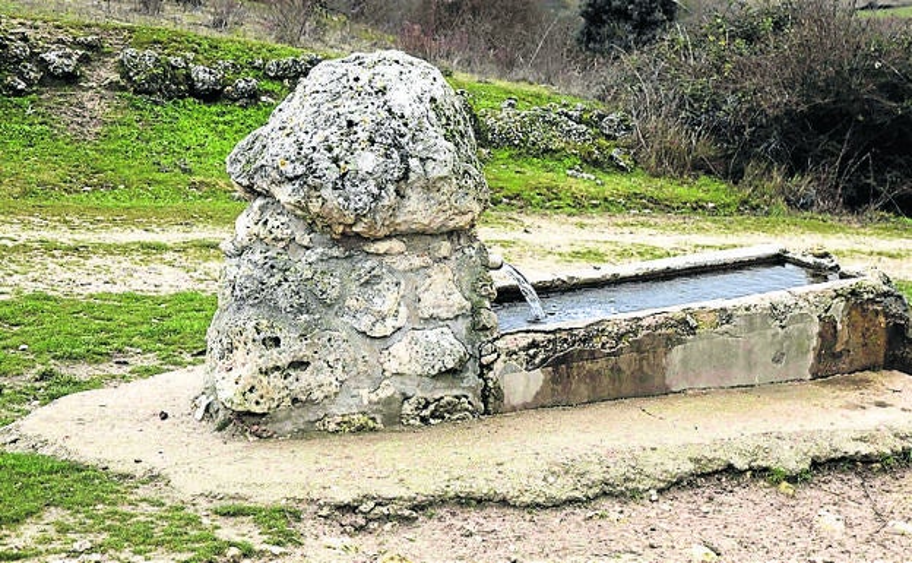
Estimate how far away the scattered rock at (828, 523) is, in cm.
482.4
